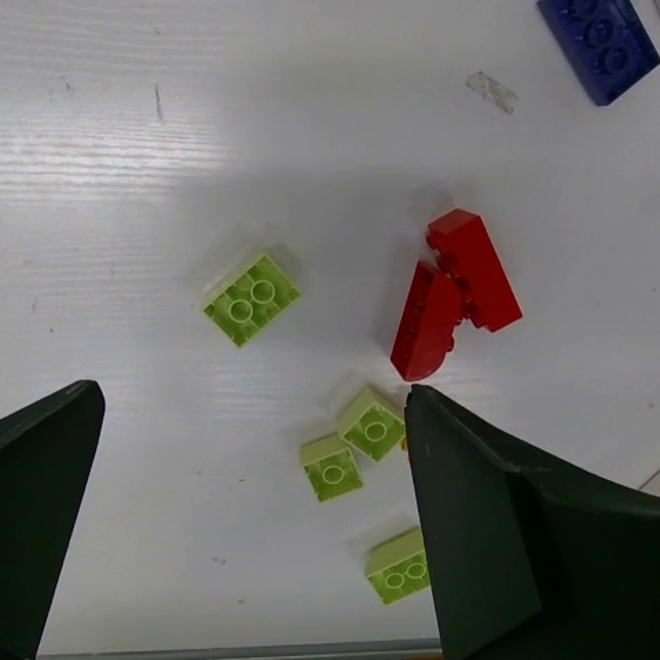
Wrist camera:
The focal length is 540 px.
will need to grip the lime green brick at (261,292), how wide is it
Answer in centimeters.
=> 3.1
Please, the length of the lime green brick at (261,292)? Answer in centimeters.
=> 4.6
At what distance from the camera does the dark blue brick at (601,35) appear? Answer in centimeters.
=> 26.6
